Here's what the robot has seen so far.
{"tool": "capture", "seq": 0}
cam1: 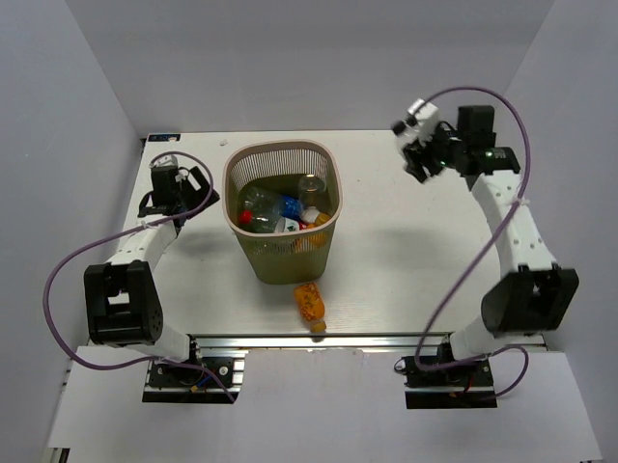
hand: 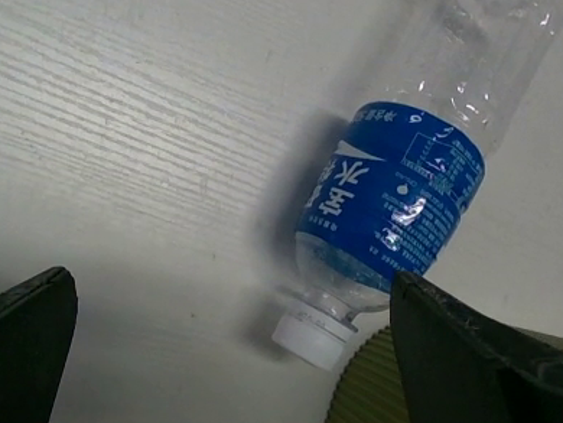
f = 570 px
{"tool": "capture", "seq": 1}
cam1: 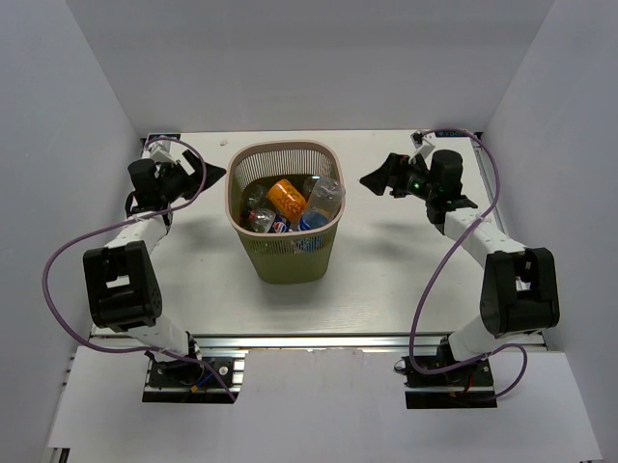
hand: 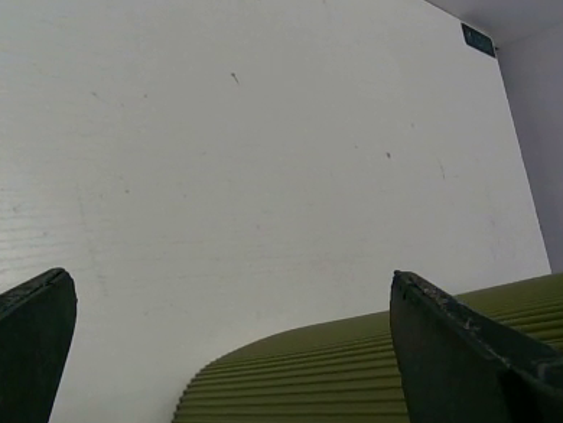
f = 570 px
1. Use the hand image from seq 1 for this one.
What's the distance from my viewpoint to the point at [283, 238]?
Estimated at 42.5 cm.
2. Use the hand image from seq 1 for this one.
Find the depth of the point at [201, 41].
About 40.9 cm.
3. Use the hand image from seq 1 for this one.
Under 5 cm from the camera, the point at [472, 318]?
No
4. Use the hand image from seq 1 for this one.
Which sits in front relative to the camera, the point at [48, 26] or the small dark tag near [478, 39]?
The point at [48, 26], I think.
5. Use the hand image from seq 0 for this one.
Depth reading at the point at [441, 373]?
Approximately 10.9 cm.
